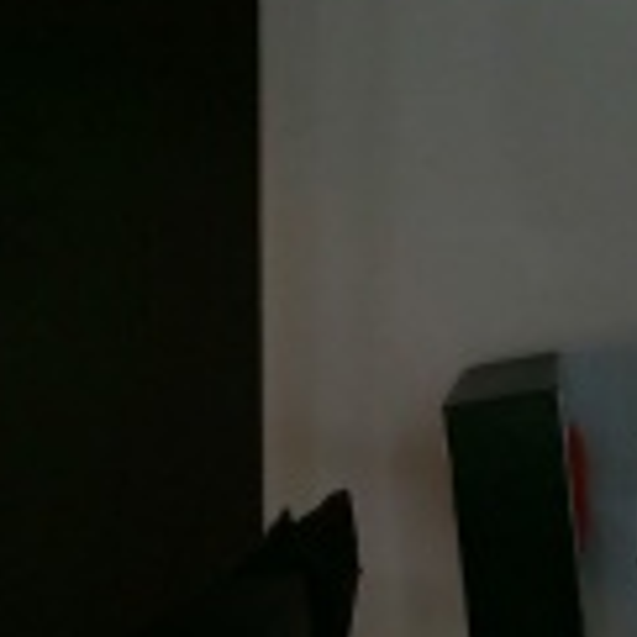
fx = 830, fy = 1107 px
Question: From where this photo was taken, how far away is the spot at pixel (71, 260)? (Unit: cm)
Answer: About 20.0 cm

Question: I need the actual distance from the spot at pixel (102, 223) to the spot at pixel (150, 7), not the on-screen one. (Unit: cm)
Answer: About 3.7 cm

Question: camera to the spot at pixel (392, 386) distance pls
(Unit: cm)
Answer: About 18.0 cm

Question: Could you work out the distance between the spot at pixel (492, 218) and the spot at pixel (2, 450)? (Unit: cm)
Answer: About 12.4 cm

Question: Say the depth of the spot at pixel (492, 218). (Unit: cm)
Answer: About 17.0 cm

Question: How far away from the viewer does the spot at pixel (150, 7) sit? (Unit: cm)
Answer: About 19.0 cm

Question: Estimate depth: the spot at pixel (50, 534). (Unit: cm)
Answer: About 20.8 cm

Question: What's the depth to the spot at pixel (102, 223)? (Unit: cm)
Answer: About 19.7 cm

